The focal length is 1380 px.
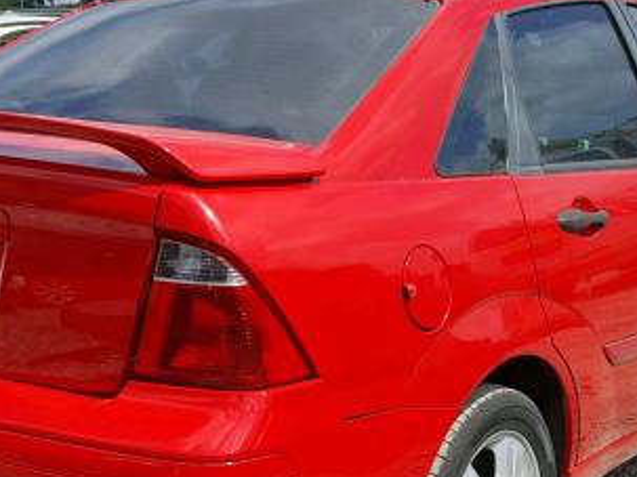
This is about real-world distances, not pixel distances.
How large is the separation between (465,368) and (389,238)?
0.34m

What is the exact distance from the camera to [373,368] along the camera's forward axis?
8.58ft

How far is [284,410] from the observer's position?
8.06 feet

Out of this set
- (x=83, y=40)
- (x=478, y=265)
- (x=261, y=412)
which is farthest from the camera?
(x=83, y=40)

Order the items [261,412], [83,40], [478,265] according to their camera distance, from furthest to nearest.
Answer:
[83,40] → [478,265] → [261,412]

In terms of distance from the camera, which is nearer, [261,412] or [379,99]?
[261,412]

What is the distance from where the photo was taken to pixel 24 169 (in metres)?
2.58

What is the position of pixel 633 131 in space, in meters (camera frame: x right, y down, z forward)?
(0.85, -0.29, 3.76)

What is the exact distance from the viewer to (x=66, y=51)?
357cm

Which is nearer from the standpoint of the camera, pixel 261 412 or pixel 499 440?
pixel 261 412

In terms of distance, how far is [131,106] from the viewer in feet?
10.3

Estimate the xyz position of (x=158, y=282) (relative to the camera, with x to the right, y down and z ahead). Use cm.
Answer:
(-29, 8, 246)

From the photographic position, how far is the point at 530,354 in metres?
3.08

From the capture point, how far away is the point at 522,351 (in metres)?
3.03

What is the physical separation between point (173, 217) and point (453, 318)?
0.68 metres

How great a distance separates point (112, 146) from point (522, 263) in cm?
103

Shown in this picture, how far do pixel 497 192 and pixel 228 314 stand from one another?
86 centimetres

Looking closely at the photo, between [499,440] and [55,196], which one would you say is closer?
[55,196]

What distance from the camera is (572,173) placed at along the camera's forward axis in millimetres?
3368

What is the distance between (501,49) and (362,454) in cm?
116

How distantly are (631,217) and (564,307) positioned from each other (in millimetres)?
438

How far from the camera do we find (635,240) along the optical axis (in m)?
3.52

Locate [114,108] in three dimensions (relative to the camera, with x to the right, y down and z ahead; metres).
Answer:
(-0.46, -0.30, 3.16)
